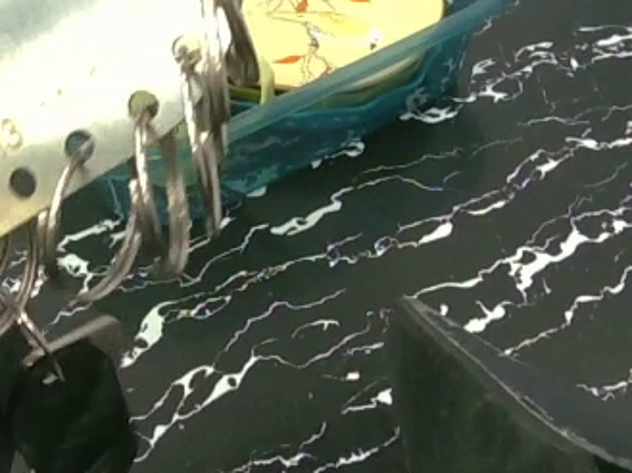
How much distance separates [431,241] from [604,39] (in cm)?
27.7

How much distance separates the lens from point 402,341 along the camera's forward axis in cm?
14.3

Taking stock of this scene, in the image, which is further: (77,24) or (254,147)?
(254,147)

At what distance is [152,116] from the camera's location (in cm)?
8.9

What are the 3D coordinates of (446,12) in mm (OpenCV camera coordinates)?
(97, -170, 583)

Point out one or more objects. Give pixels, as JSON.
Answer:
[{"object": "small black-headed key", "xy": [70, 422]}]

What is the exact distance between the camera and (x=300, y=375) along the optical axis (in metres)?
0.416

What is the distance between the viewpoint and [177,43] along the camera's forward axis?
0.087 m

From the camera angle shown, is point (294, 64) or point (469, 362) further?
point (294, 64)

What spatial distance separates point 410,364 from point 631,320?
1.112ft

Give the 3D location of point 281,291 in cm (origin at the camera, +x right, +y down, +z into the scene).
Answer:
(-2.2, 3.3, 46.0)

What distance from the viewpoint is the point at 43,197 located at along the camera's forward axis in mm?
95

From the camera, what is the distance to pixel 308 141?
519mm

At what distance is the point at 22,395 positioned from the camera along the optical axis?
0.126m

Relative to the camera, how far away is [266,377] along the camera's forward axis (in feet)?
1.363

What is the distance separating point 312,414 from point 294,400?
12mm

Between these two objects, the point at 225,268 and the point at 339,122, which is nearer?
the point at 225,268
